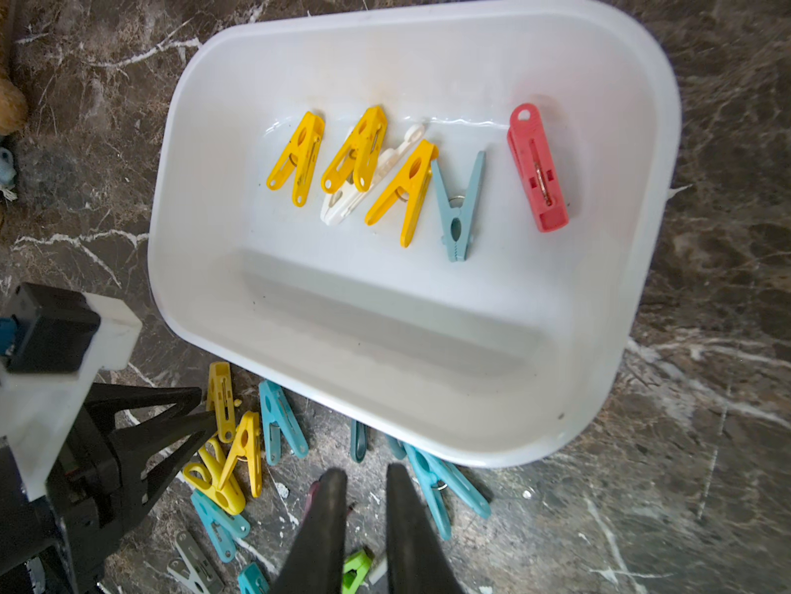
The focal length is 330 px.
Operator: For alignment with the green clothespin @ (357, 566), how should the TCP move across and up or down in its own frame (inches)?
Robot: Left: 0.2 inches / down: 5.9 inches.
Operator: Does the teal clothespin @ (275, 407) sit on the left-hand side of the gripper in this picture?
Robot: Yep.
Operator: remaining gripper advance to the teal clothespin @ (275, 407) (inches)?
Robot: Approximately 4.4 inches.
Operator: What three-part shift, in the hand's frame, reaches the red clothespin @ (529, 145) (inches)?
Robot: Right: 3.0 inches / up: 3.0 inches / forward: 4.2 inches.
Operator: Right or left: which way to slide the gripper toward the white storage box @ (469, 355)?
Robot: Right.
Operator: How much more must the gripper move forward for its fingers to be level with the green clothespin @ (357, 566) (inches)?
Robot: Approximately 2.1 inches.
